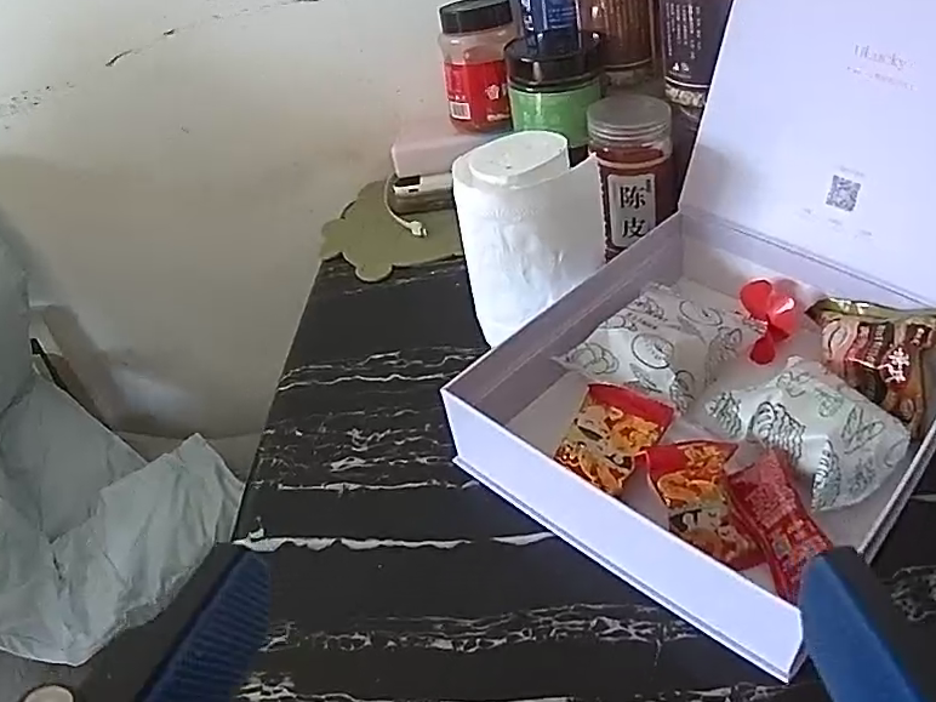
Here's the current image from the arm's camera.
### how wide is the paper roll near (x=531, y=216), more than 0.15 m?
no

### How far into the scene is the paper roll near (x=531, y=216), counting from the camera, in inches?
16.6

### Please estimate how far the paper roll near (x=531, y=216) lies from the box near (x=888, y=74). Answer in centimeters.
23.6

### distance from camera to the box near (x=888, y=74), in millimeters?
397

